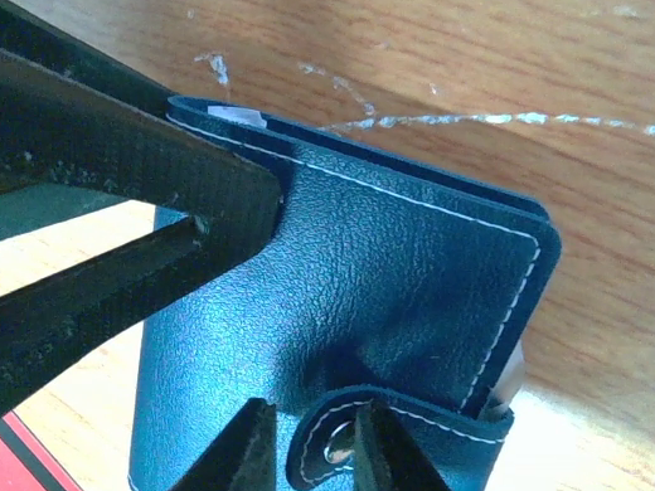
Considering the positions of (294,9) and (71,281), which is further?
(294,9)

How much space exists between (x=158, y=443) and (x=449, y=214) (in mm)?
87

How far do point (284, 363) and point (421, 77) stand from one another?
6.0cm

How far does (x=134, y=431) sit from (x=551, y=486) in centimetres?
9.8

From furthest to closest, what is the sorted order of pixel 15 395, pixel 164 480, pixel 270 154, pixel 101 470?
pixel 101 470, pixel 164 480, pixel 270 154, pixel 15 395

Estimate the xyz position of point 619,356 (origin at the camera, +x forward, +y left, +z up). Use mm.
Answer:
(93, -55, -21)

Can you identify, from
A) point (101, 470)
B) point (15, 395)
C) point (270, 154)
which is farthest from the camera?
point (101, 470)

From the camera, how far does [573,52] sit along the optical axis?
82 millimetres

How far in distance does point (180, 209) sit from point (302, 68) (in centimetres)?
4.4

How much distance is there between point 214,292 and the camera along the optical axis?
0.099 m

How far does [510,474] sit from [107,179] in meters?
0.101

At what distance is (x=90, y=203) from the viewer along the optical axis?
0.102m

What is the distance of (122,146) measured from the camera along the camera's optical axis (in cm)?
6.1

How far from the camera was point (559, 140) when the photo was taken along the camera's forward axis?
8.6 cm

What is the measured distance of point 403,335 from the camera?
8.8cm

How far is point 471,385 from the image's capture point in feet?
0.285

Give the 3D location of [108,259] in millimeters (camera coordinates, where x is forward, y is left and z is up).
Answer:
(77, 34, -2)

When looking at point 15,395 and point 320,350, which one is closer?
point 15,395

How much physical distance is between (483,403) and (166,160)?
2.62 inches

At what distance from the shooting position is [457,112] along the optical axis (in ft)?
0.298

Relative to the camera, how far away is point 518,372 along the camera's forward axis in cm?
9.5

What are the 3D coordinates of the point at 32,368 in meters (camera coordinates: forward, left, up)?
(0.067, 0.041, -0.017)

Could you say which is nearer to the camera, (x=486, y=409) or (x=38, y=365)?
(x=38, y=365)
